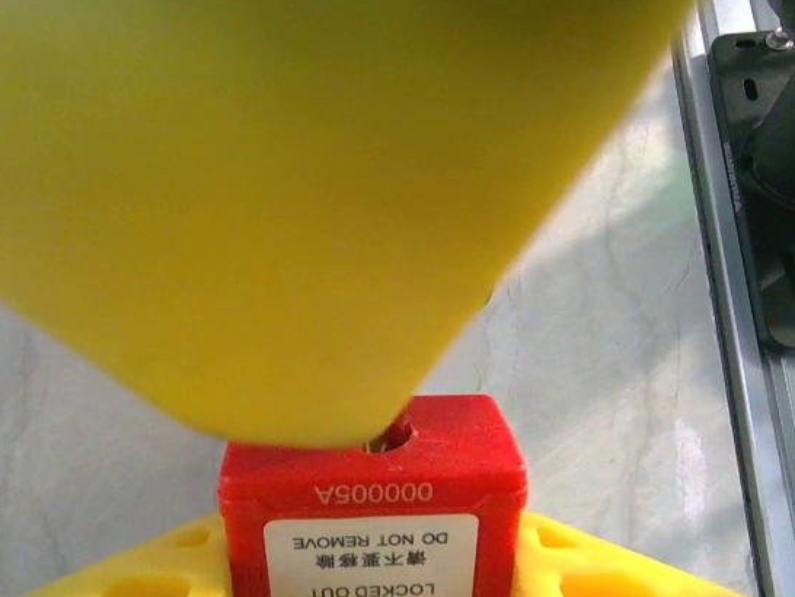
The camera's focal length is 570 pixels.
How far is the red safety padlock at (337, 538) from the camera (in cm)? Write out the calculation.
Real span ≈ 3.6 cm
Edge pixels: (227, 538), (516, 538)
Apparent span = 516 - 227 = 289 px
Depth = focal length · real span / apparent span = 570 · 3.6 / 289 = 7.1 cm
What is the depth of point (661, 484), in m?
0.251
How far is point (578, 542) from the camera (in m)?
0.079
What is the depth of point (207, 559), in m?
0.075
